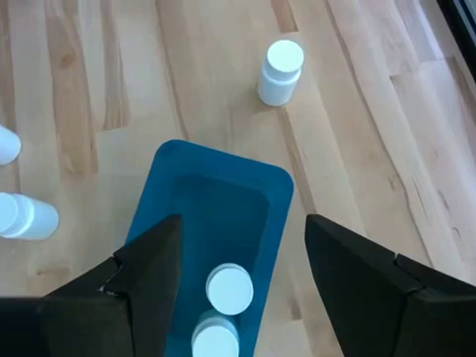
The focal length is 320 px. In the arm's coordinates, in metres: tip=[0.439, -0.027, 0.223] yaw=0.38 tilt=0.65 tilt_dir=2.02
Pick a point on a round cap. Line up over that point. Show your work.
Round cap: pixel (229, 284)
Going straight down, the gripper lands at: (243, 260)
Error right in the image ≈ -0.013 m
Error up in the image ≈ -0.021 m
Image right, in the arm's axes = (cos(yaw), sin(yaw)) = (cos(0.38), sin(0.38)) = (0.929, 0.371)
Image up, in the arm's axes = (-sin(yaw), cos(yaw)) = (-0.371, 0.929)
Move = error right * image right + error up * image up = -0.013 * (0.929, 0.371) + (-0.021) * (-0.371, 0.929) = (-0.004, -0.024) m
New position = tip + move = (0.439, -0.027) + (-0.004, -0.024) = (0.435, -0.051) m
Distance to move = sqrt((-0.004)^2 + (-0.024)^2) = 0.024 m
Lined up before moving (within 0.02 m)? 0.024 >= 0.02, so no
